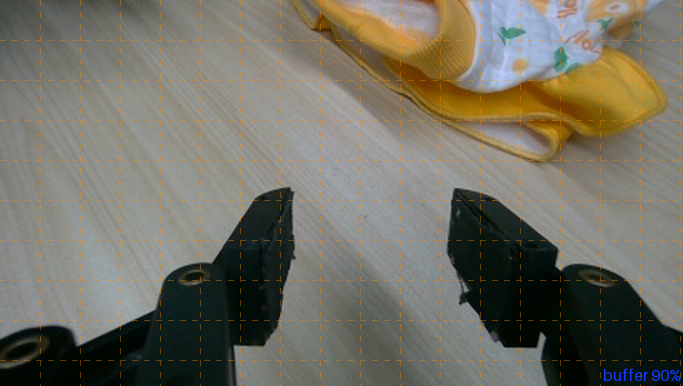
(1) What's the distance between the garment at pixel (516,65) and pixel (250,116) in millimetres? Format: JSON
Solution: {"answer_mm": 132}
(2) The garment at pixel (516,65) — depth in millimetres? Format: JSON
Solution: {"answer_mm": 162}
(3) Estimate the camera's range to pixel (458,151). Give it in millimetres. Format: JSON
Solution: {"answer_mm": 173}
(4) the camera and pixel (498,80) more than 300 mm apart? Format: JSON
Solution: {"answer": false}
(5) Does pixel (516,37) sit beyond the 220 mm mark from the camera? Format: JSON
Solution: {"answer": false}
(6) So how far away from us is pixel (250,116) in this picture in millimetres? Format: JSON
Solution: {"answer_mm": 183}
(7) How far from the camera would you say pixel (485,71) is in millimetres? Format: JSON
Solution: {"answer_mm": 163}
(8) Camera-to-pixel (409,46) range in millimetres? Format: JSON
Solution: {"answer_mm": 170}
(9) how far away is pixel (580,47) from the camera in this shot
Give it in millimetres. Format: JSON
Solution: {"answer_mm": 165}
